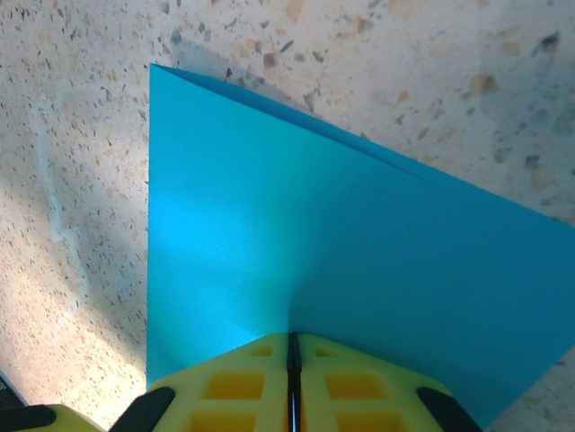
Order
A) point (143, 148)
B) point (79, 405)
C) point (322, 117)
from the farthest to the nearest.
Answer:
point (79, 405) → point (143, 148) → point (322, 117)

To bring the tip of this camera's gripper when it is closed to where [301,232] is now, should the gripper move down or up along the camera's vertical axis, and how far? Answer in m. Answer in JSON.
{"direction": "up", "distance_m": 0.032}

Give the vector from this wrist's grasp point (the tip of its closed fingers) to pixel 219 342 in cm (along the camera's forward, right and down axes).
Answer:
(1.5, -2.3, 0.3)

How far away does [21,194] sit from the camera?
0.174 metres

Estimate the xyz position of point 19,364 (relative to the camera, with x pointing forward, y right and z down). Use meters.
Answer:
(0.291, -0.225, 0.120)

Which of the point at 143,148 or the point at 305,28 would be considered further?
the point at 143,148

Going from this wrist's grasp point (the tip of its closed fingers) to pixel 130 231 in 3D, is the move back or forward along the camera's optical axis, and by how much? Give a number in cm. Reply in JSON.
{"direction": "forward", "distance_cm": 3.2}

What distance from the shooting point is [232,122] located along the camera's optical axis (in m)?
0.077

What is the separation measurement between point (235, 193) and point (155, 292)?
0.057 meters

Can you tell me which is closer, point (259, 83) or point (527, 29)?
point (527, 29)

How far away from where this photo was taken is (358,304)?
0.074 m

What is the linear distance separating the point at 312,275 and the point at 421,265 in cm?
2.5

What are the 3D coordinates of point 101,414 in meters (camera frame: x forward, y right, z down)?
(0.207, -0.111, 0.116)

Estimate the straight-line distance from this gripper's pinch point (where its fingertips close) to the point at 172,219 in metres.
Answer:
0.050

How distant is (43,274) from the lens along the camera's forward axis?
19.1 centimetres

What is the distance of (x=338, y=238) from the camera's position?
0.072m

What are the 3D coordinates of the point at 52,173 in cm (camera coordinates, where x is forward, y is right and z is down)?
(14.7, -10.0, -2.0)

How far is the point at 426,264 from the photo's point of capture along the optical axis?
0.063 m

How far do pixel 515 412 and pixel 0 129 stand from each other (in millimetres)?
219

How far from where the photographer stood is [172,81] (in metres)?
0.083

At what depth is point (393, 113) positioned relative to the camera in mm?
62

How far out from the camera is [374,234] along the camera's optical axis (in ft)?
0.220

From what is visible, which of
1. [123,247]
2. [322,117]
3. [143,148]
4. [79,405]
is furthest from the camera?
[79,405]

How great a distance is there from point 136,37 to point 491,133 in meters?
0.090

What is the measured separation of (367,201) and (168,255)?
2.66 inches
